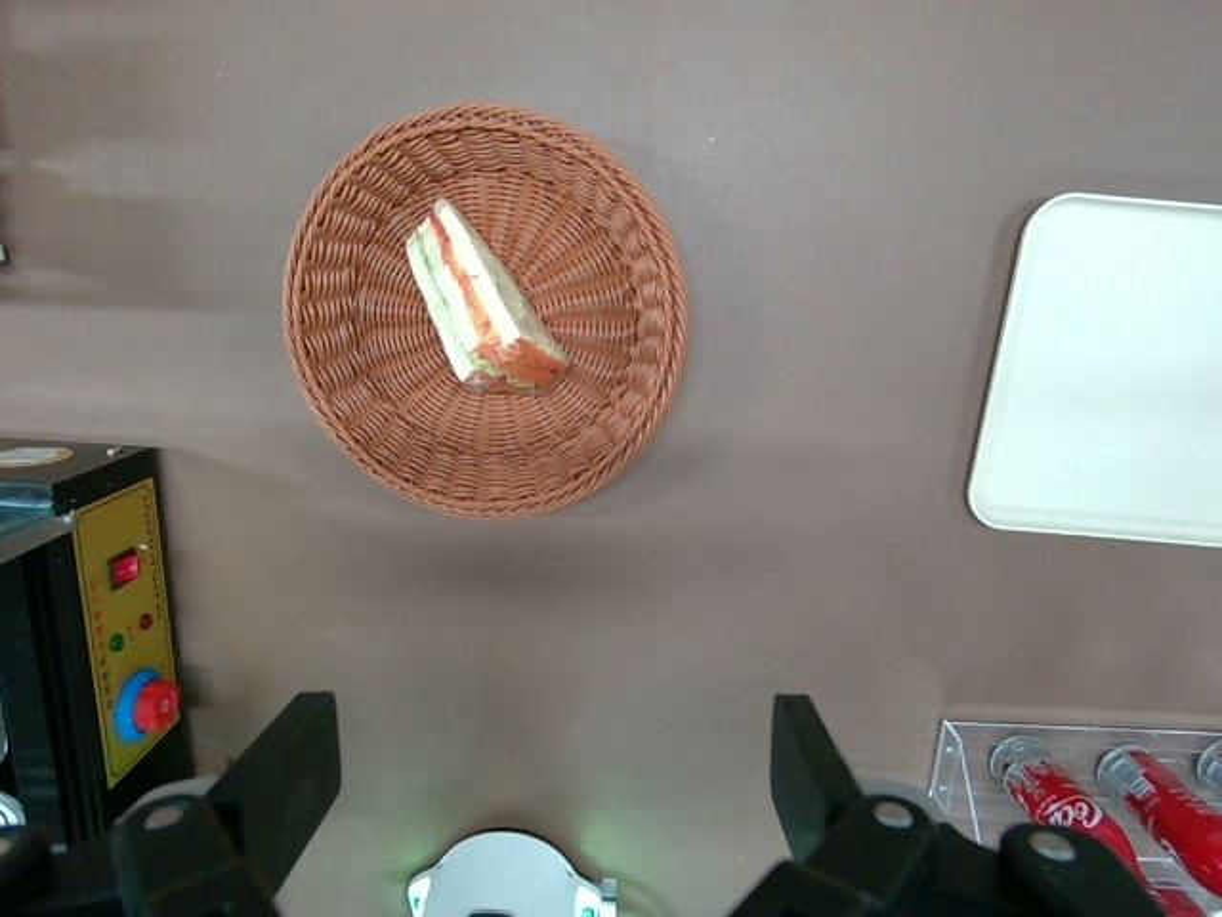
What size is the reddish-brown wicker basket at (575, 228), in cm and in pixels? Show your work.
Actual size ≈ 29.0 cm
Opposite edges: (485, 106), (485, 516)
Apparent size = 516 - 106 = 410 px
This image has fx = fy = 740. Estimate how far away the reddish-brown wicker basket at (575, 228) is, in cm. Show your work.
Depth = focal length · actual size / apparent size = 740 · 29.0 / 410 = 52.3 cm
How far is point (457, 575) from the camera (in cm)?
64.2
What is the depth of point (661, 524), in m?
0.628
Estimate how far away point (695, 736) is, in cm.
68.0
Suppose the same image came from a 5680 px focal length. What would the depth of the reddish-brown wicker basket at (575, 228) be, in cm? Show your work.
Depth = focal length · actual size / apparent size = 5680 · 29.0 / 410 = 401.8 cm
